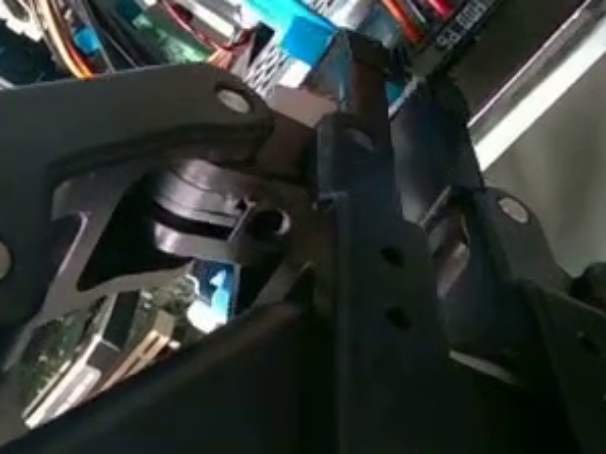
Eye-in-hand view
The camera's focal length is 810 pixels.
I'd like to know which is nearer the camera: the surface at (403, 88) or the surface at (35, 169).
the surface at (35, 169)

I'd like to know which is nearer the camera: the surface at (55, 294) or the surface at (550, 281).
the surface at (55, 294)

Less than 200 mm from the camera: is that where the surface at (194, 196) is?
yes

For this image, determine the depth of the surface at (537, 369). (Unit: mm)
89 mm

How far back from the lens is the surface at (403, 222) (mm)?
98 mm

